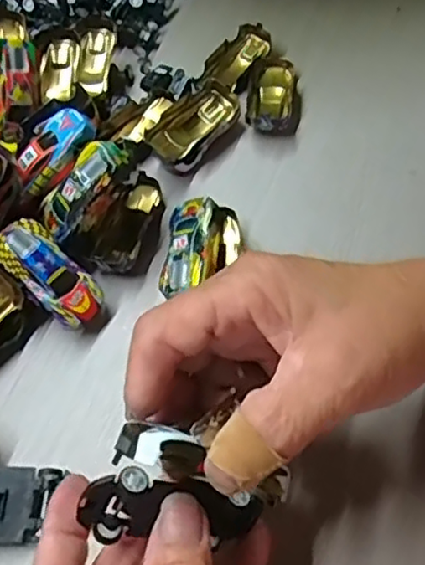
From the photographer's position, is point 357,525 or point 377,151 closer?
point 357,525

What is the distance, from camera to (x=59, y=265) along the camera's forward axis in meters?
0.32

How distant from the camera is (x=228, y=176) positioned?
376 mm

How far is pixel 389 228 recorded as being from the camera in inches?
13.83

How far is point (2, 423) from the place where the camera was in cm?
32.1

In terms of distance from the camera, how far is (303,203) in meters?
0.36

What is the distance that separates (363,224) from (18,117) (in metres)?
0.20

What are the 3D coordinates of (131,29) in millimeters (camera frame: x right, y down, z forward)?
(-60, -186, 440)

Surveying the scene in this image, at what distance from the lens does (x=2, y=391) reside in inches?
13.03

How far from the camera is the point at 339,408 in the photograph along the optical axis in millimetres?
199

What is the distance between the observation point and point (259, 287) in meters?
0.22

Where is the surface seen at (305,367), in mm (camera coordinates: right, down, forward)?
(30, 26, 204)

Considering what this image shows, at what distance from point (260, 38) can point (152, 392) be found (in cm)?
28.9

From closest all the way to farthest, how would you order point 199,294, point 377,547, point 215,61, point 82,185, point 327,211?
point 199,294, point 377,547, point 82,185, point 327,211, point 215,61

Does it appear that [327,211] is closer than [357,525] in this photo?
No

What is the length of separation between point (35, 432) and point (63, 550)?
0.303 ft

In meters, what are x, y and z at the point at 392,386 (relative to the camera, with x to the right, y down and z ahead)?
(0.059, 0.033, 0.206)

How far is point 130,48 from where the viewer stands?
445mm

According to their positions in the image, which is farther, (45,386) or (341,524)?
(45,386)

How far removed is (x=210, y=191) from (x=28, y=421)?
160 mm

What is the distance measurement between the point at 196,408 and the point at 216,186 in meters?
0.17

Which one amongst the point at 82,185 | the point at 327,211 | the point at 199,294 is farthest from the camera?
the point at 327,211
